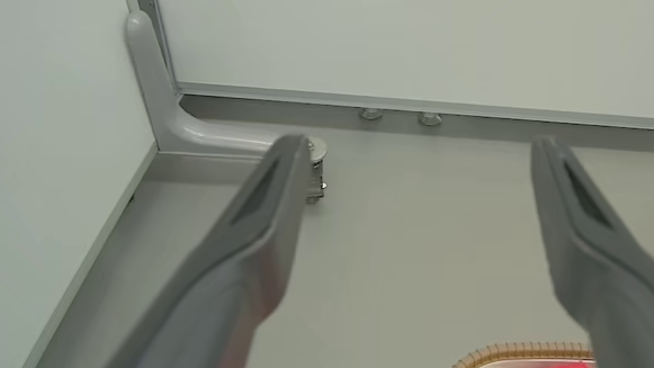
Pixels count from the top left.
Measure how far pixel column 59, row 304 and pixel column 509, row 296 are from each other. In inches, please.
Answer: 18.1 inches.
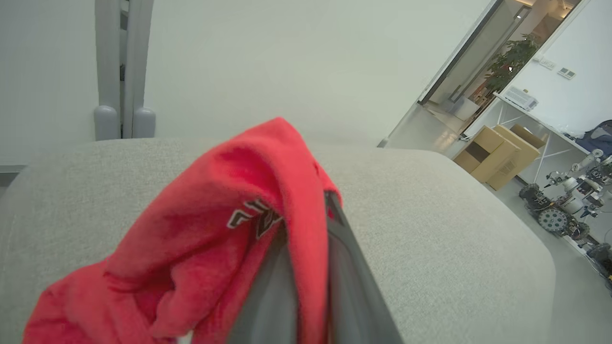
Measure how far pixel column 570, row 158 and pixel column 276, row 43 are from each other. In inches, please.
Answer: 136.2 inches.
